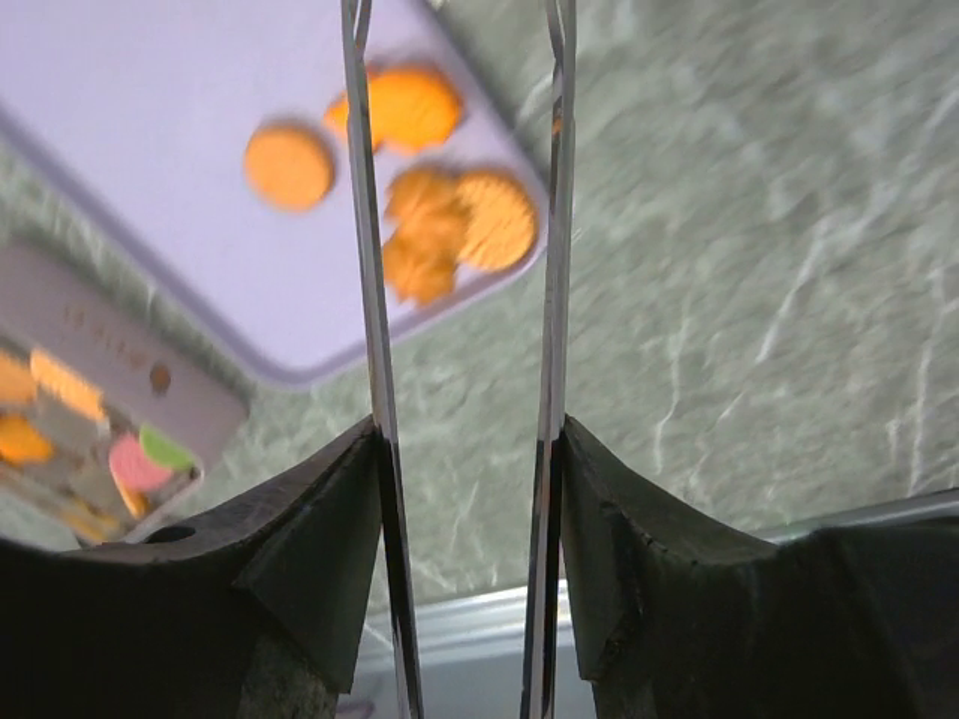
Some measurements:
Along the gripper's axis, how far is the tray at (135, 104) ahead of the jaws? 19.3 centimetres
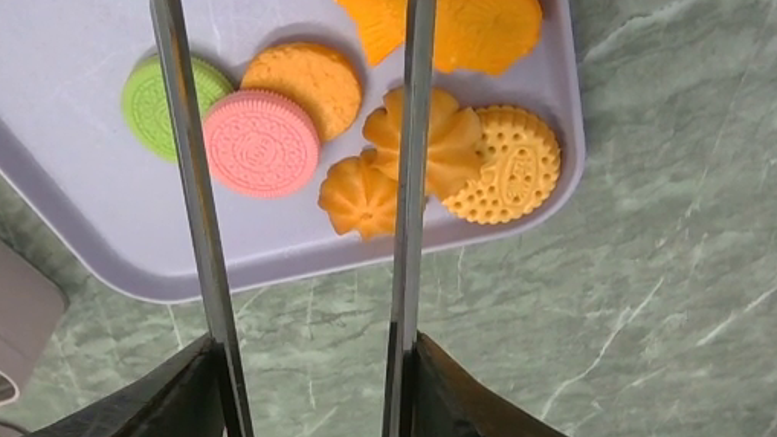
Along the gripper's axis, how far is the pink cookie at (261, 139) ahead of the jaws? 9.2 centimetres
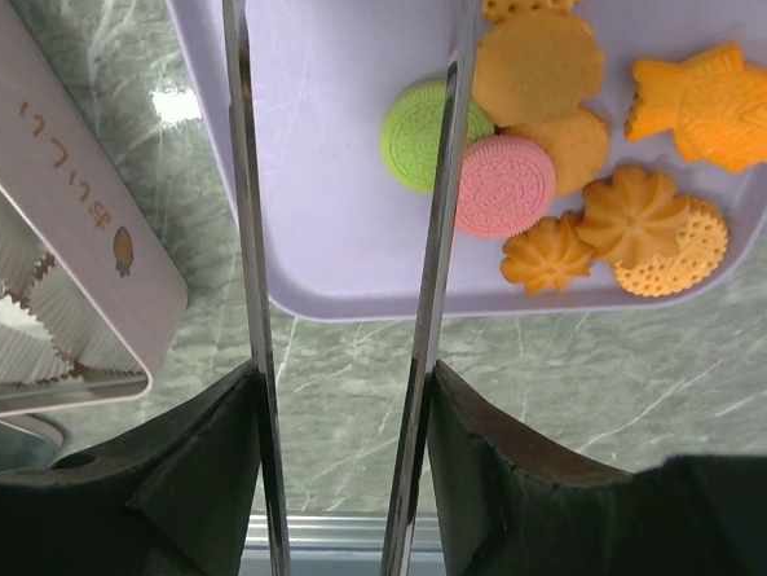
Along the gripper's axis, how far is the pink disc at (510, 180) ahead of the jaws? 8.1 centimetres
